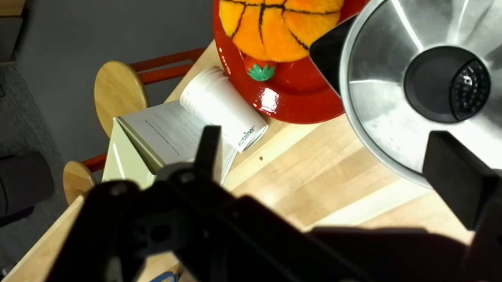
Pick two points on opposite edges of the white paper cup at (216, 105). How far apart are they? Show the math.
Actual size ≈ 12.0 cm
Endpoints: (193, 79), (251, 144)
Size in pixels = √((251 − 193)² + (144 − 79)²) = 87 px
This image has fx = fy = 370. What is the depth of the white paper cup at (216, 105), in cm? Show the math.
Depth = focal length × actual size / size in pixels = 370 × 12.0 / 87 = 51.0 cm
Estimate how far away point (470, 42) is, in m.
0.176
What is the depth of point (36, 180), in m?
3.632
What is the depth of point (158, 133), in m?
0.510
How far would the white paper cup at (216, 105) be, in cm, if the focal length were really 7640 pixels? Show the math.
Depth = focal length × actual size / size in pixels = 7640 × 12.0 / 87 = 1053.8 cm
